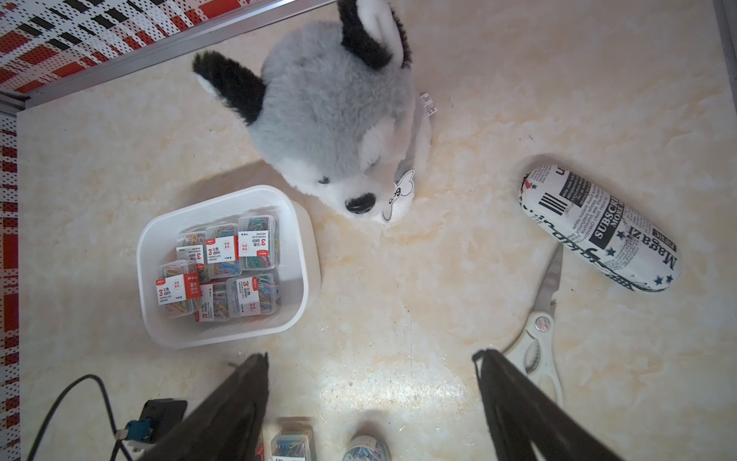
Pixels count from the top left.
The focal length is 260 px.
Operator: Is the spot at <370, 163> nearer the camera than the spot at <107, 431>, or is it the reverse?
Robot: The spot at <370, 163> is closer to the camera.
Operator: Find the real distance, not the image one, between the spot at <458, 184> and the spot at <337, 310>.
Robot: They're about 22.2 centimetres apart.
Operator: Depth of the spot at <622, 294> from the viewer?
Robot: Close to 28.1 centimetres.
Operator: Need to know the nearer one: the spot at <74, 35> or the spot at <458, 184>.
Robot: The spot at <458, 184> is closer.
